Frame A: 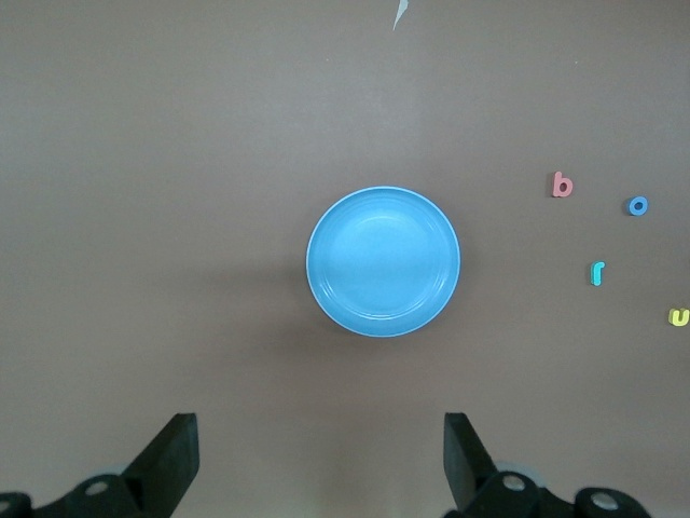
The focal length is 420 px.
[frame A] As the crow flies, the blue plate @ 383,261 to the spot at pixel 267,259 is 15cm.
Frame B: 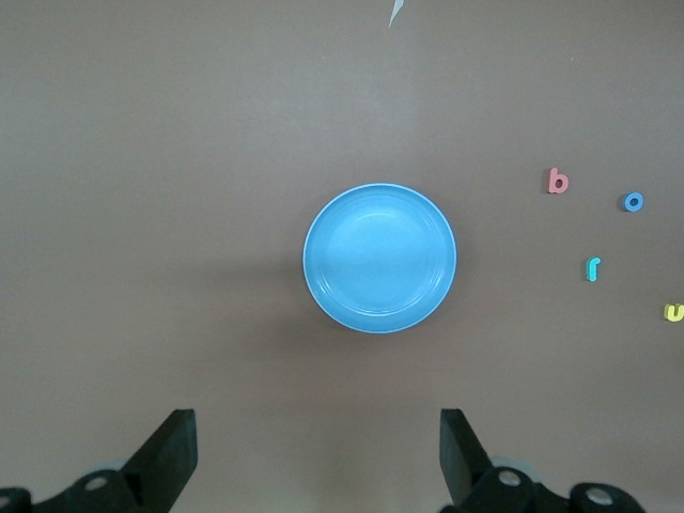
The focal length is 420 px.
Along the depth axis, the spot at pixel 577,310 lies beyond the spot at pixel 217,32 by 8cm.
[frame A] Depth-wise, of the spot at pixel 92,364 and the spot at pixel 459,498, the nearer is the spot at pixel 459,498.
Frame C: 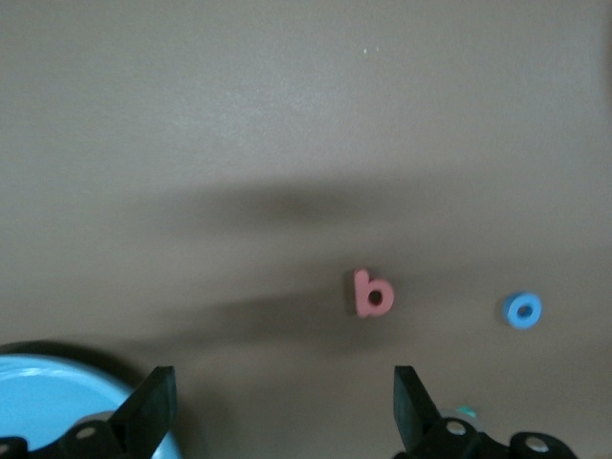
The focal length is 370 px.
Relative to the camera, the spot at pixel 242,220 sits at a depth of 24cm.
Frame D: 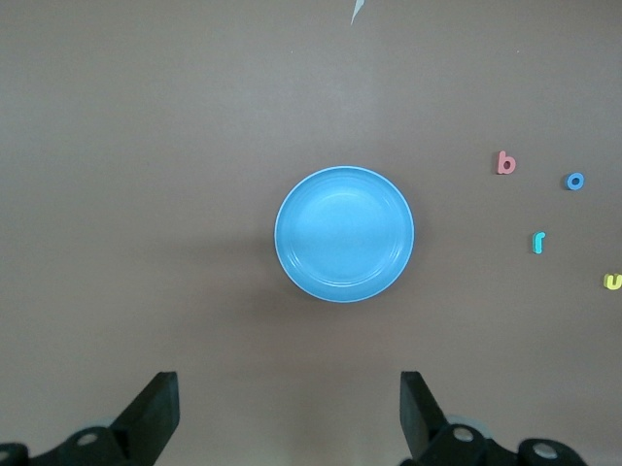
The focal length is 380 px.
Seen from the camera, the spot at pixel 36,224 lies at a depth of 54cm.
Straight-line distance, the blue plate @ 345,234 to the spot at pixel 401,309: 15cm.
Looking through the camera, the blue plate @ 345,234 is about 55cm away.
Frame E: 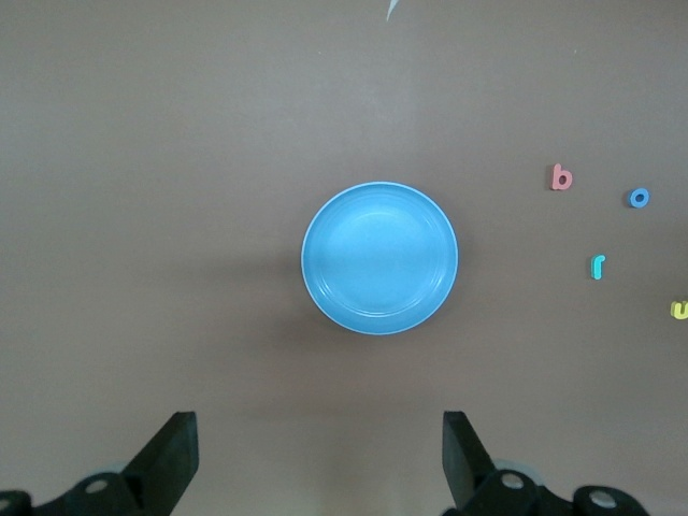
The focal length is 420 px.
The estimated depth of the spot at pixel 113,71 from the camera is 49cm.
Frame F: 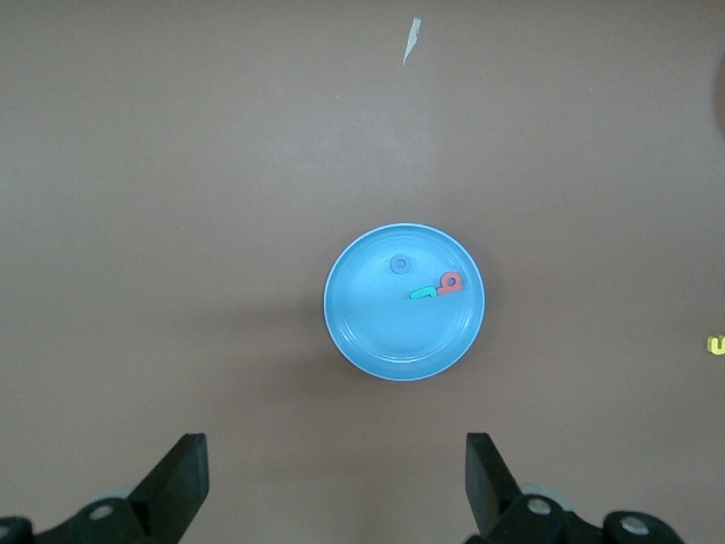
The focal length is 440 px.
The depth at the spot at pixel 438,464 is 60cm.
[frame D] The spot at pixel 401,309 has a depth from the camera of 58cm.
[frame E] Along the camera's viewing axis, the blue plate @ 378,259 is 54cm out.
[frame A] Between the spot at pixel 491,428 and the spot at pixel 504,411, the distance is 3cm.
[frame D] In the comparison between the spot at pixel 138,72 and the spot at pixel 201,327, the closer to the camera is the spot at pixel 138,72.
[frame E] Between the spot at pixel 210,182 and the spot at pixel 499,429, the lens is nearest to the spot at pixel 210,182.
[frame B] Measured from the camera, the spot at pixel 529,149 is 53cm away.
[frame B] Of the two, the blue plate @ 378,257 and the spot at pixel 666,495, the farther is the spot at pixel 666,495.
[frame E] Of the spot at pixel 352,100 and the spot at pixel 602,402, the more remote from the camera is the spot at pixel 602,402.
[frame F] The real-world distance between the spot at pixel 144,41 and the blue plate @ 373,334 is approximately 44cm.
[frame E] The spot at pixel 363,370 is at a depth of 58cm.
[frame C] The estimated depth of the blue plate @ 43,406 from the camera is 24cm.
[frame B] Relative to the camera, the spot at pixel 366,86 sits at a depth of 51cm.
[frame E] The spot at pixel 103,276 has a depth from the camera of 55cm.
